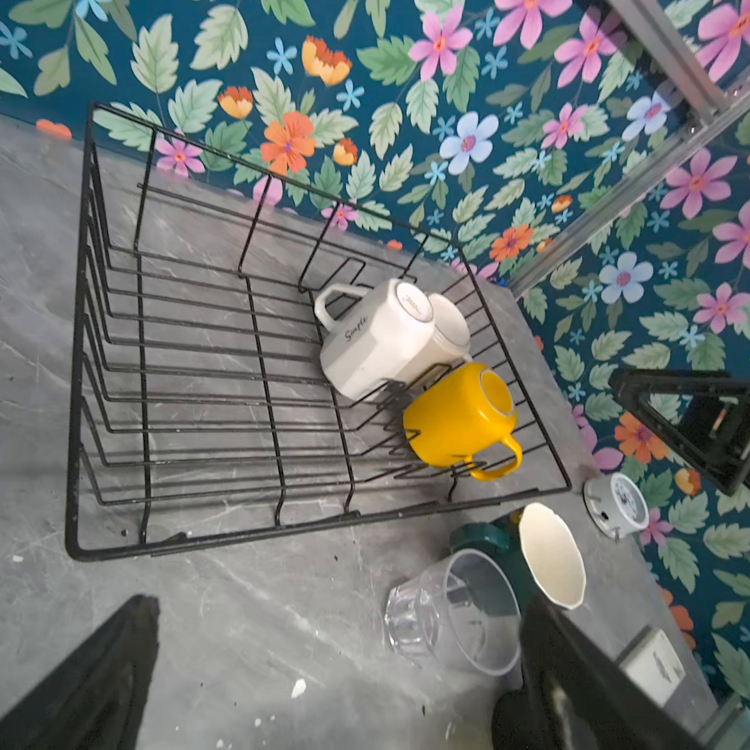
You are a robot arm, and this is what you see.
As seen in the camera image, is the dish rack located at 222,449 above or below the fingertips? above
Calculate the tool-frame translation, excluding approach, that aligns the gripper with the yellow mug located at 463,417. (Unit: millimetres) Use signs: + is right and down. (125, 131)
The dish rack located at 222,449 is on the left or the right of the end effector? left
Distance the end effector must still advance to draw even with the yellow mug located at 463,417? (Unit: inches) 11.6
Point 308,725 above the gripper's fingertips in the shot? no
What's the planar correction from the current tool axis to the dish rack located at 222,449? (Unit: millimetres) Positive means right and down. (-103, 133)
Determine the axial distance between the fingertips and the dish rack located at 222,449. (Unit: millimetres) 250
